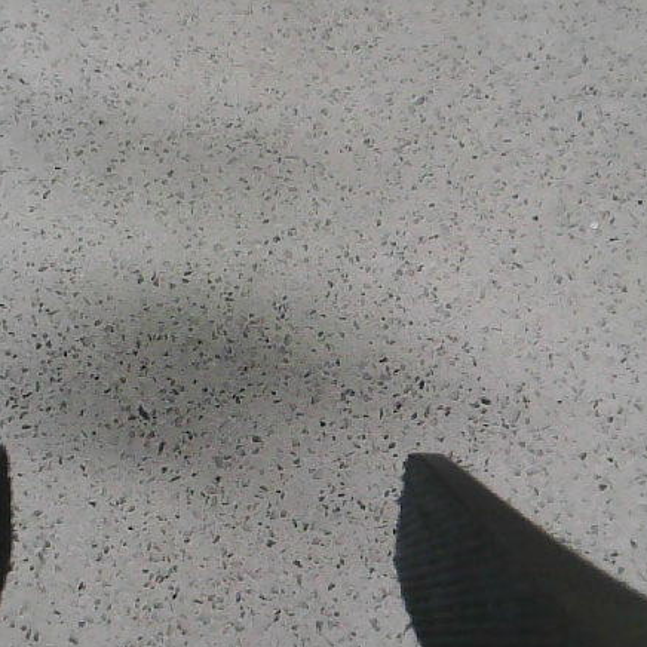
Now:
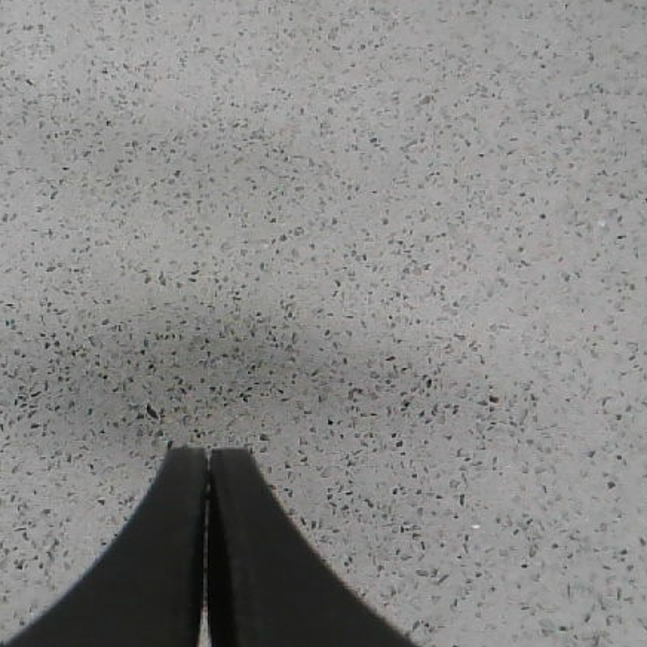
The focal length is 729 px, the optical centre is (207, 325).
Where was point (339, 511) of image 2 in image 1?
[331, 513]
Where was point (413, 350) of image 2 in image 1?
[405, 352]
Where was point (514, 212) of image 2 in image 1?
[507, 214]
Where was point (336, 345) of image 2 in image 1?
[328, 346]
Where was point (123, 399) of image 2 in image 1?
[115, 400]
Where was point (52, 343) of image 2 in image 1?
[44, 344]
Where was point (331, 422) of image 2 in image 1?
[324, 423]
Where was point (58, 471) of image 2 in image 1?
[49, 472]
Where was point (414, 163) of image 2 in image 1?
[408, 165]
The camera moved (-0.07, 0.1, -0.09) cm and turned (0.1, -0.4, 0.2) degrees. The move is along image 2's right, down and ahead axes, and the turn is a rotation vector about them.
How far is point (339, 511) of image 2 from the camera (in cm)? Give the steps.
In image 1: (331, 513)
Lens distortion: small
Without the rotation = (331, 513) rotated by (-0.1, 0.4, -0.2) degrees = (337, 514)
Parallax in y = 514 - 511 = 3 px, too small to triangulate
Depth: about 24.3 cm
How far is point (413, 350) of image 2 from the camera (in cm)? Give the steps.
In image 1: (405, 352)
Lens distortion: small
Without the rotation = (405, 352) rotated by (-0.1, 0.4, -0.2) degrees = (411, 353)
Parallax in y = 353 - 350 = 3 px, too small to triangulate
Depth: about 26.1 cm
